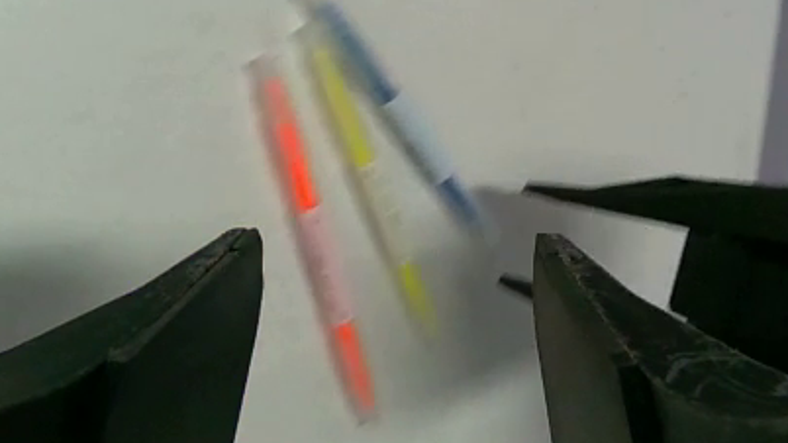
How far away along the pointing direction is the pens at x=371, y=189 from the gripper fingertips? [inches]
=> 3.7 in
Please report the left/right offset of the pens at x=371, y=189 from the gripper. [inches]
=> 0.6 in left
